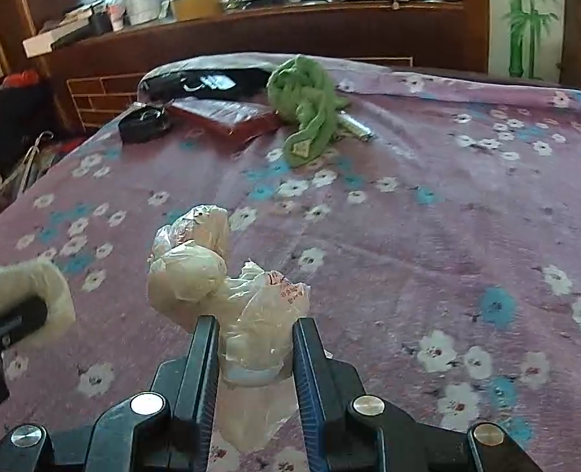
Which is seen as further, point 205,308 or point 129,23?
point 129,23

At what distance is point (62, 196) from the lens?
379 mm

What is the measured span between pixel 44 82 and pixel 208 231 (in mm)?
1259

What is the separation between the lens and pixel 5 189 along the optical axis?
0.88m

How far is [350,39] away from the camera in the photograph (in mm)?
671

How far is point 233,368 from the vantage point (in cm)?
11.5

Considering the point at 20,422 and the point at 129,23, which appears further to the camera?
the point at 129,23

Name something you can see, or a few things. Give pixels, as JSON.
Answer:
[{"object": "crumpled clear plastic bag", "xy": [193, 276]}]

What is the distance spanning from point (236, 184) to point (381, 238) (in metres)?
0.14

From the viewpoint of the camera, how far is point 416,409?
181mm

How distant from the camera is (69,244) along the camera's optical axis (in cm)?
31.5

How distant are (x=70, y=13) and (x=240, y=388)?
4.108 feet

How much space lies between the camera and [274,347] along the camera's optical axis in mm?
119

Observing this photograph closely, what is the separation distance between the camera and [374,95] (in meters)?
0.47

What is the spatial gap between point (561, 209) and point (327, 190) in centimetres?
20.6

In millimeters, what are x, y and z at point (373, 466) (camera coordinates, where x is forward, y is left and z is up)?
(65, -16, -43)

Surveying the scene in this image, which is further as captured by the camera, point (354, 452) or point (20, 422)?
point (20, 422)

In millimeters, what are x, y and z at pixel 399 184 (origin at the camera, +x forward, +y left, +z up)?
(327, -92, 42)
